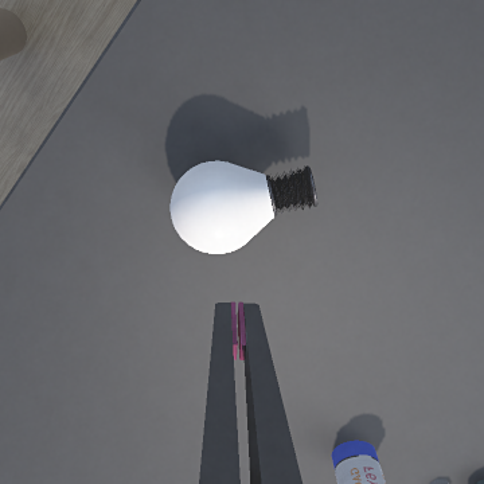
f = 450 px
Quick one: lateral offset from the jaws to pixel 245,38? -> 0.3 inches right
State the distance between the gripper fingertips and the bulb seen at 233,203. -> about 3.9 inches
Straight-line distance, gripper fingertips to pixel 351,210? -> about 6.9 inches
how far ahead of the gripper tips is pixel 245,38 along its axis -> about 5.9 inches
